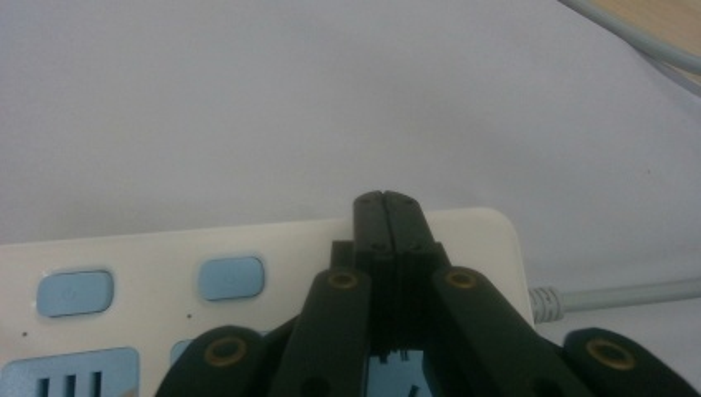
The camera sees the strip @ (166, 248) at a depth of 10.5 centimetres.
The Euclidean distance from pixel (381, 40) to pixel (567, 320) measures 14.3 centimetres.
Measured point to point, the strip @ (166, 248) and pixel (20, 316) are 4.0 centimetres apart.
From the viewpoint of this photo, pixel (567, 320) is 14.5 centimetres away.
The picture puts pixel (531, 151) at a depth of 16.1 centimetres.
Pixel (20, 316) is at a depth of 9.7 centimetres.
